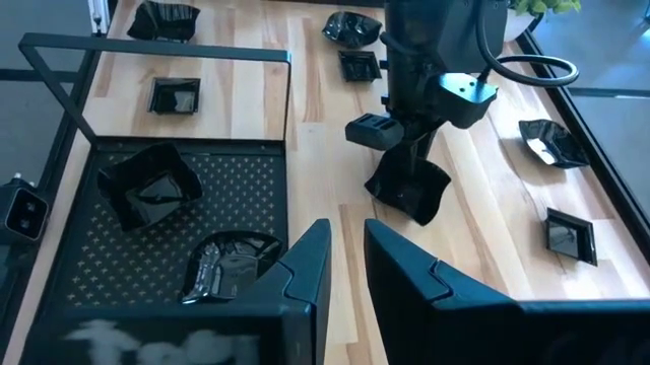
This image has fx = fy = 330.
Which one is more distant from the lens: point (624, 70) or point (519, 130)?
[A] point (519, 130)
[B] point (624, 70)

[B]

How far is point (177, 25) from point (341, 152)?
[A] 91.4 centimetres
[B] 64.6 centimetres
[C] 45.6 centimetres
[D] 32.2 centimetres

[D]

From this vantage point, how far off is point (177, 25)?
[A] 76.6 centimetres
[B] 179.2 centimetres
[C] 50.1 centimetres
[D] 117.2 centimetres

[C]

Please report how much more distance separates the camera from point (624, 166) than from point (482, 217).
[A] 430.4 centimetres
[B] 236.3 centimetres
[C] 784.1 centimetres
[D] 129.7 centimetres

[D]

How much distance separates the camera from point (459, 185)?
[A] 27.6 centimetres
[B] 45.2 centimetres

[B]

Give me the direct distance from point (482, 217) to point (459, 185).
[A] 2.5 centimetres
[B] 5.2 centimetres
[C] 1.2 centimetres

[B]

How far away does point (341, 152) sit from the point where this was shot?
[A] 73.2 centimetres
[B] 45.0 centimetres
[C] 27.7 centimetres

[B]

